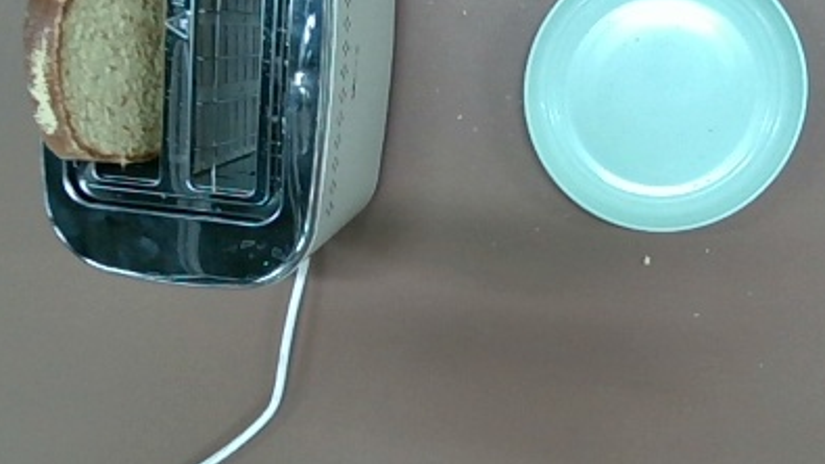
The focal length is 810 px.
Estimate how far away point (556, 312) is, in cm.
62.9
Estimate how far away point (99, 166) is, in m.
0.428
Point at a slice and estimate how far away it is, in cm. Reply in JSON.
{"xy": [97, 5], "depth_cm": 39.0}
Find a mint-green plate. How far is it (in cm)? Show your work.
Location: (669, 84)
Edges: (525, 90), (807, 90)
Size in pixels = 807 - 525 = 282 px
True size ≈ 19.8 cm
Depth = focal length · true size / size in pixels = 810 · 19.8 / 282 = 56.9 cm
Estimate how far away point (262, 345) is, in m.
0.643
